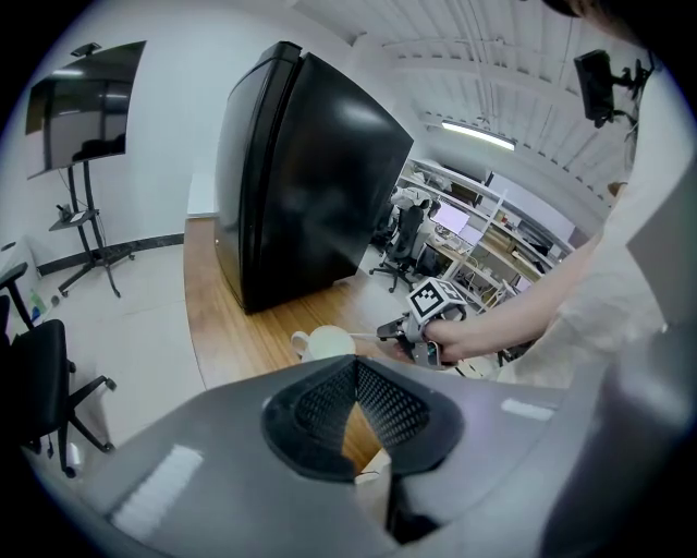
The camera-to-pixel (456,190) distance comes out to 3.8 meters.
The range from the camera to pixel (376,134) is 0.3 meters.
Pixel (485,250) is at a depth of 2.2 meters.
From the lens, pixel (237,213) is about 0.2 meters away.
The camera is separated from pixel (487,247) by 2.1 meters.
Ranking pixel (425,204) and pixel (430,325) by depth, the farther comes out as pixel (425,204).
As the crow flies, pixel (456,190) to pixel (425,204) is 3.5 meters.
